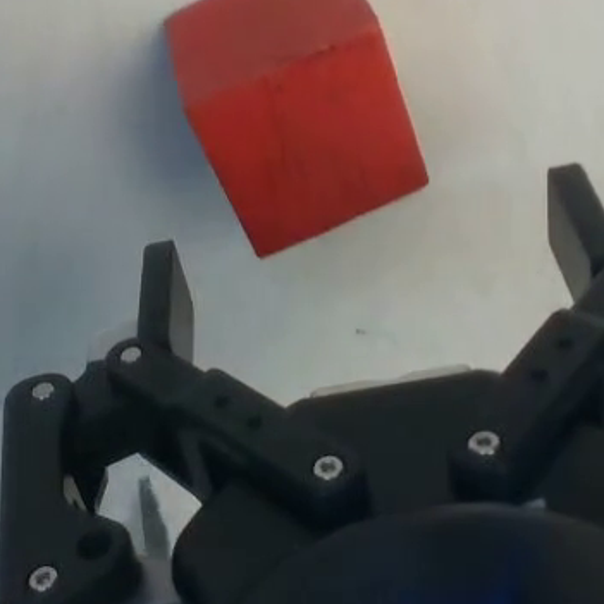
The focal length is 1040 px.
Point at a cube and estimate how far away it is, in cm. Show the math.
Position in the image: (296, 97)
Edge pixels: (199, 142), (389, 56)
Size in the image = sqrt((389 - 199)^2 + (142 - 56)^2) = 209 px
Actual size: about 4.8 cm
Distance = focal length * actual size / size in the image = 1040 * 4.8 / 209 = 23.9 cm
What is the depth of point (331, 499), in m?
0.133
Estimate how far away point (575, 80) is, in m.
0.309
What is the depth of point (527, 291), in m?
0.361
